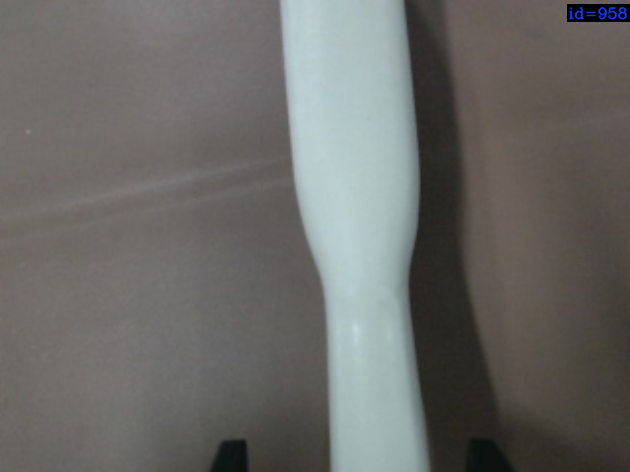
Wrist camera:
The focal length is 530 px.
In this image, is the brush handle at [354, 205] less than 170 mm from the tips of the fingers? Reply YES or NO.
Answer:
YES.
